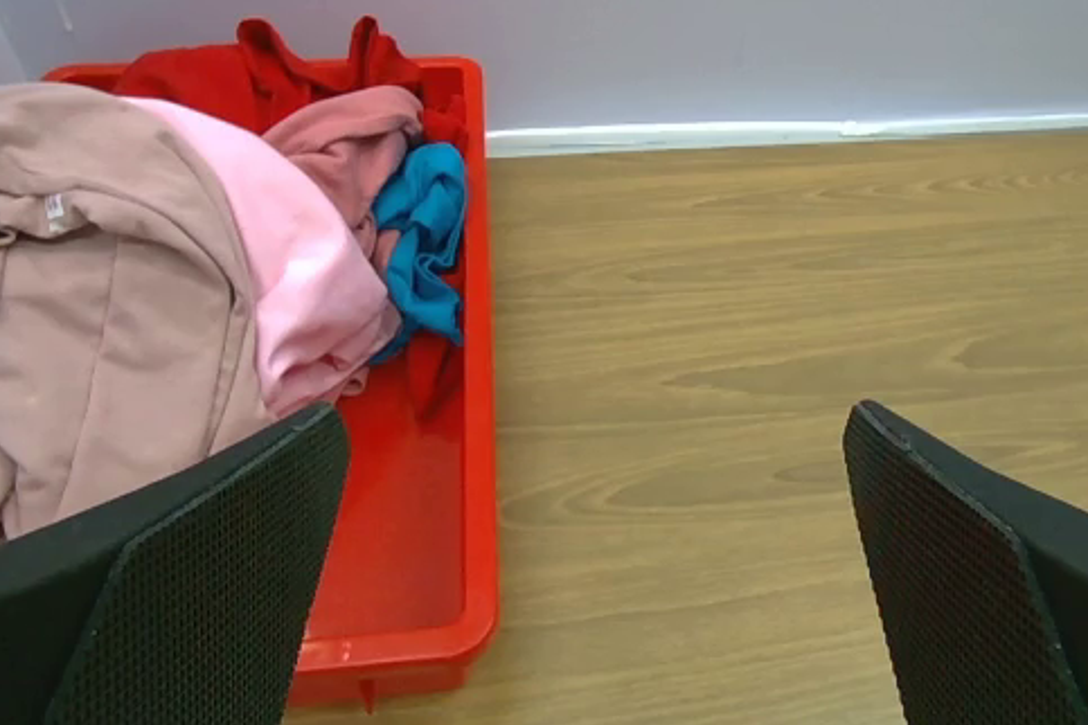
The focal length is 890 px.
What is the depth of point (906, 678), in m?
0.120
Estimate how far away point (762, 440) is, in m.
0.511
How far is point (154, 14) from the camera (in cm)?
59.5
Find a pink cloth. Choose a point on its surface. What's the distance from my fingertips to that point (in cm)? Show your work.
Where the fingertips would meet: at (589, 424), depth ≈ 14.9 cm
Pink cloth: at (323, 311), depth ≈ 43.9 cm
Ahead = object depth − fingertip depth = 43.9 − 14.9 = 29.0 cm
Right of the fingertips ≈ -14.5 cm
Down from the fingertips ≈ -1.9 cm
Distance = √(ahead² + right² + down²) = √(29.0² + (-14.5)² + (-1.9)²) = 32.5 cm
